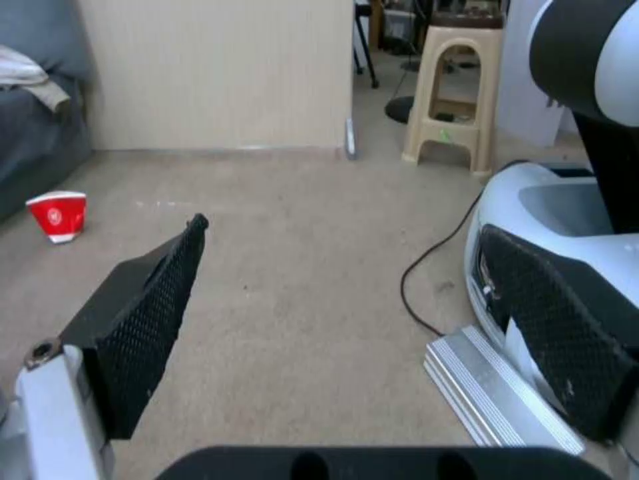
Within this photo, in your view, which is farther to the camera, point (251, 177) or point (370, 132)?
point (370, 132)

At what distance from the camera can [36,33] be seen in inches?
46.75

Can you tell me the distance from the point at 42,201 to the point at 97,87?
2.040ft

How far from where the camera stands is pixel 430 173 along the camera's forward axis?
1.36 meters

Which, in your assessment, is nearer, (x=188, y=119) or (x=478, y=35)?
(x=478, y=35)

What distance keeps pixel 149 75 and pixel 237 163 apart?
18.60 inches

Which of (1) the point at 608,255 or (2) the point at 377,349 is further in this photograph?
(2) the point at 377,349

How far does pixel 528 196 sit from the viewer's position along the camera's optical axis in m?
0.67

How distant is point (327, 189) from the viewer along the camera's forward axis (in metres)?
1.25

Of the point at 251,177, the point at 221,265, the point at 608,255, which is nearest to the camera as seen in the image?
the point at 608,255

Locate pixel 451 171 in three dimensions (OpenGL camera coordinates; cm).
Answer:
(54.3, 21.7, -137.4)

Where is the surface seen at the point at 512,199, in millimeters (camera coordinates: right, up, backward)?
(392, 64, -671)

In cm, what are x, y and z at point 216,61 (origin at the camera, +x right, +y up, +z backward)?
(-45.2, 57.2, -138.8)

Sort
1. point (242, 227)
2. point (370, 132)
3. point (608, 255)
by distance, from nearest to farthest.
1. point (608, 255)
2. point (242, 227)
3. point (370, 132)

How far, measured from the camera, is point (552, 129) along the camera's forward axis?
153.7 cm

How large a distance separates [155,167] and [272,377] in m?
1.05

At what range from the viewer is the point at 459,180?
1.31 m

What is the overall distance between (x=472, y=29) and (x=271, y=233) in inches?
34.74

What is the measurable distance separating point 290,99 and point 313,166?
269mm

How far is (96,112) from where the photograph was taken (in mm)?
1436

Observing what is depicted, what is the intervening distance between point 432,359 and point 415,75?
2.54 meters

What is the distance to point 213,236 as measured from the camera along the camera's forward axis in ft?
3.33

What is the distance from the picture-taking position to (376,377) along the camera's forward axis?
650mm
